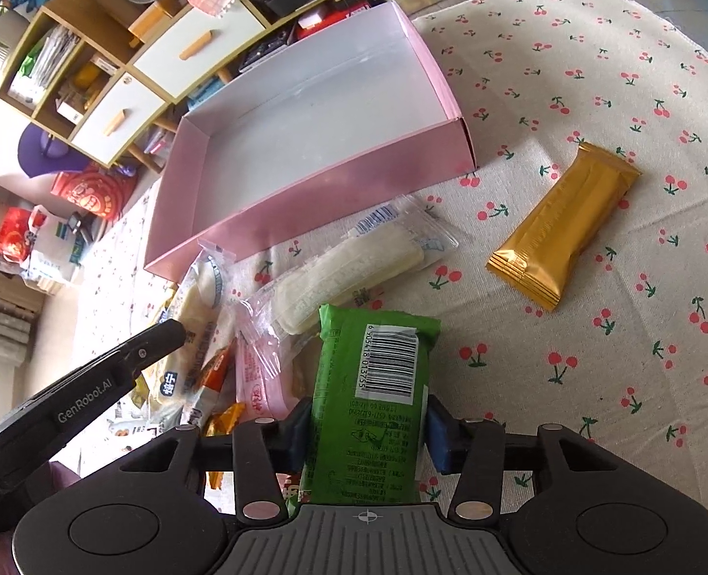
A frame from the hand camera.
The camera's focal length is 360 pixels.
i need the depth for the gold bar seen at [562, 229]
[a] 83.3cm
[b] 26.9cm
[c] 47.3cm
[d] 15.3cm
d
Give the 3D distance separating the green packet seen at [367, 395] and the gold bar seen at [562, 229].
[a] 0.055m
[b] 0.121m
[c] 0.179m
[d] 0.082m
b
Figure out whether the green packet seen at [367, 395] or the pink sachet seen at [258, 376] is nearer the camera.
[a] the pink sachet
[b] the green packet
b
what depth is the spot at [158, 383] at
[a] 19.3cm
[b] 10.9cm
a
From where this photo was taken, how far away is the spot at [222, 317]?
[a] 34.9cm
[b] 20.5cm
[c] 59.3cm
b
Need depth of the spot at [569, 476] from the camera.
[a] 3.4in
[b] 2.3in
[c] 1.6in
b
